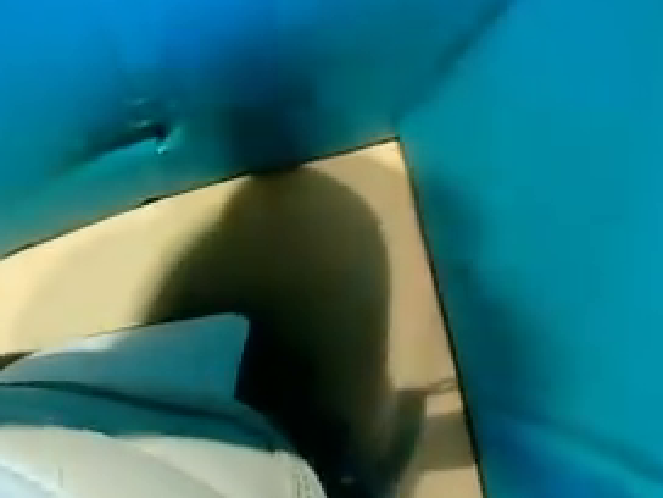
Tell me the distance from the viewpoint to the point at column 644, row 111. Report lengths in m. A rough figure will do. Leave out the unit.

0.06

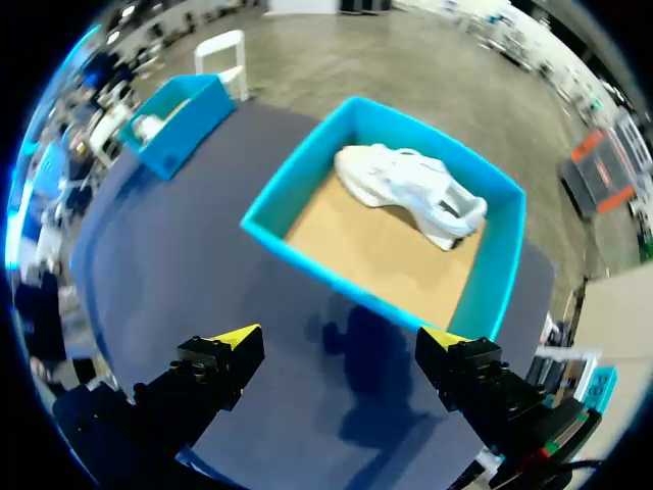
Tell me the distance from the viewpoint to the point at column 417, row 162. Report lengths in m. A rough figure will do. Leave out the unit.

0.33

